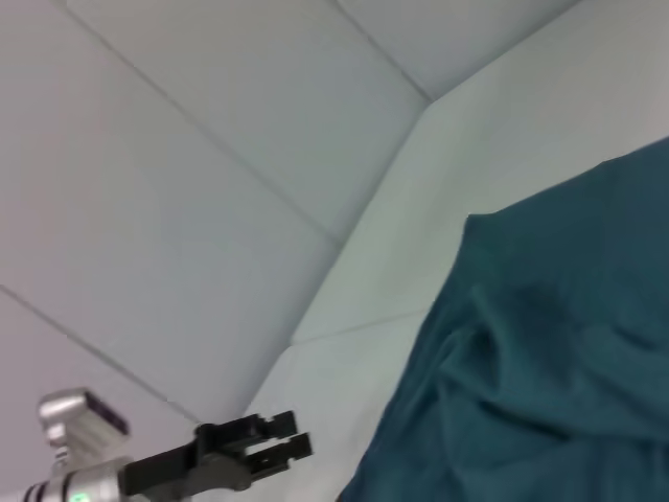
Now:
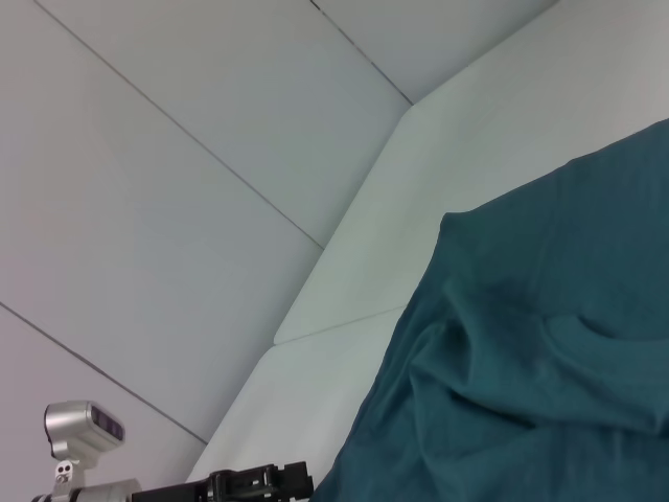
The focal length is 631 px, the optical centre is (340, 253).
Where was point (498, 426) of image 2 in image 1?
[531, 437]
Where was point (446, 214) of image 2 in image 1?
[470, 216]
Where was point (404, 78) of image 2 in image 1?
[424, 75]
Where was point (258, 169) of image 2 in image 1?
[277, 166]
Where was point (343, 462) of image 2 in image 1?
[367, 468]
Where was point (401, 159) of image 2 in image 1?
[421, 157]
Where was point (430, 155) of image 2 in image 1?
[451, 154]
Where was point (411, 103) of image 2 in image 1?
[431, 99]
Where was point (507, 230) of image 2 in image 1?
[536, 234]
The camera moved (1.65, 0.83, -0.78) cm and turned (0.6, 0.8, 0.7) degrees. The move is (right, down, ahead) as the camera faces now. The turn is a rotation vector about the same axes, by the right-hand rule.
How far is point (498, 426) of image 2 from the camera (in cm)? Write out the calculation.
In image 1: (531, 437)
Lens distortion: small
With the camera's turn undone = (531, 437) rotated by (-0.6, -0.8, -0.7) degrees = (524, 441)
Disparity in x = 524 − 498 = 26 px
Pixels from centre = 524 − 340 = 184 px
Depth = (focal length × move right − pixels from centre × move ahead) / disparity = (631 × 1.65 − 184 × (-0.78)) / 26 = (1041.15 − (-143.52)) / 26 = 1184.67 / 26 = 45.6 cm
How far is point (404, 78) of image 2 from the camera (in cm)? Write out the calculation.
In image 1: (424, 75)
Lens distortion: small
With the camera's turn undone = (424, 75) rotated by (-0.6, -0.8, -0.7) degrees = (413, 81)
Disparity in x = 413 − 404 = 9 px, too small to triangulate
Depth ≈ 125.8 cm
